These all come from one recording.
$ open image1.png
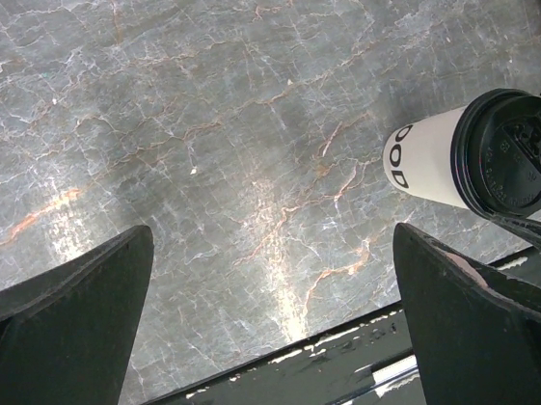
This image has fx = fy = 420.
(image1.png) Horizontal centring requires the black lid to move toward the left.
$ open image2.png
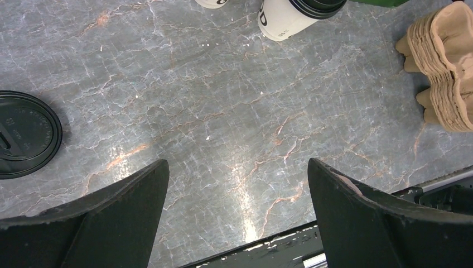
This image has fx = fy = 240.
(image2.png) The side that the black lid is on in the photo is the left.
